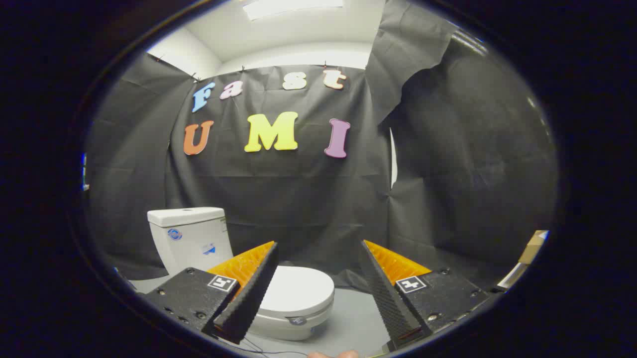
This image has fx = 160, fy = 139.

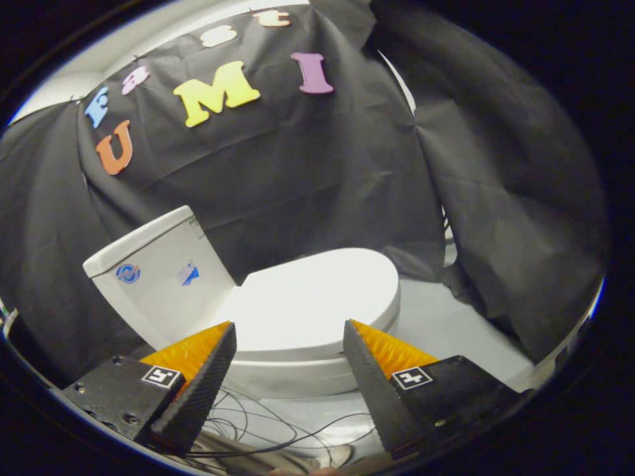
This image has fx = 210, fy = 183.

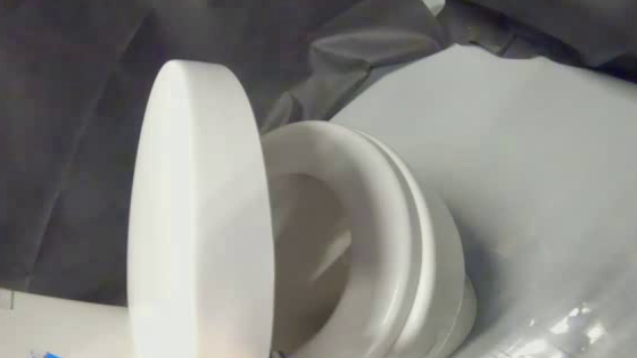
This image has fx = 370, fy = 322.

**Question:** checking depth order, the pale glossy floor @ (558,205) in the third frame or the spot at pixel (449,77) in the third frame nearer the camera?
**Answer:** The pale glossy floor @ (558,205) in the third frame.

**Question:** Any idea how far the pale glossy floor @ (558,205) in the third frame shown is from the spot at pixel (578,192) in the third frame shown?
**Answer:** About 5.0cm.

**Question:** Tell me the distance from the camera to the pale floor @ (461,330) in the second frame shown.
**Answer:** About 59.9cm.

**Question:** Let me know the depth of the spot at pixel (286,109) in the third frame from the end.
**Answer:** About 103.9cm.

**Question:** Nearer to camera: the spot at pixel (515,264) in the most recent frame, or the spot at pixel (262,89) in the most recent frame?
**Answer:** The spot at pixel (515,264) in the most recent frame.

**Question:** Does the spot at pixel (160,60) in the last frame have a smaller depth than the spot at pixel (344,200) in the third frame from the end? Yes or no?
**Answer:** Yes.

